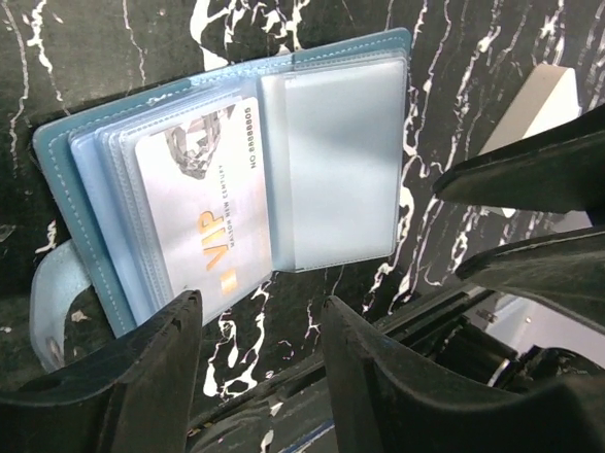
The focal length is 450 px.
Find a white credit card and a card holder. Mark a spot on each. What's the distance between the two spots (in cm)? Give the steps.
White credit card: pixel (199, 159), depth ~ 16.0 cm
Card holder: pixel (327, 90), depth ~ 17.5 cm
Offset across the image ~ 5.7 cm
Depth offset = 17.5 - 16.0 = 1.5 cm
Total distance = sqrt(offset across the image**2 + depth offset**2) = sqrt(5.7**2 + 1.5**2) = 5.9 cm
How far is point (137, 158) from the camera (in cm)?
14.3
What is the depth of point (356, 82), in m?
0.175
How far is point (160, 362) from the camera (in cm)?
9.3
